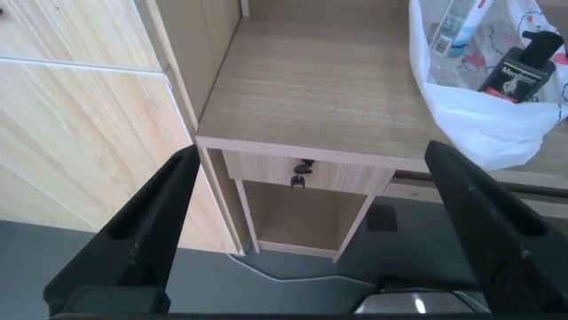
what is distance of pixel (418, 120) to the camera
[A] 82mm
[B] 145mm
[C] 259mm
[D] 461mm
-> D
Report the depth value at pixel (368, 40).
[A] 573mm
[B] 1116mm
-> A
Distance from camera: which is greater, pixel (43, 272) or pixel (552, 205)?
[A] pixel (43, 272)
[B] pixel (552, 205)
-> A
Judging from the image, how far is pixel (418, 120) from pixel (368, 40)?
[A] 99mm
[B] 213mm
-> B
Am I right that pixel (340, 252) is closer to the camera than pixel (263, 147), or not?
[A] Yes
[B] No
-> B
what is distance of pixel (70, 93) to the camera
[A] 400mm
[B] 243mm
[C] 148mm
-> A
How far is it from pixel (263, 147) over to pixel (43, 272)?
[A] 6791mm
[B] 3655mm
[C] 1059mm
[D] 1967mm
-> C
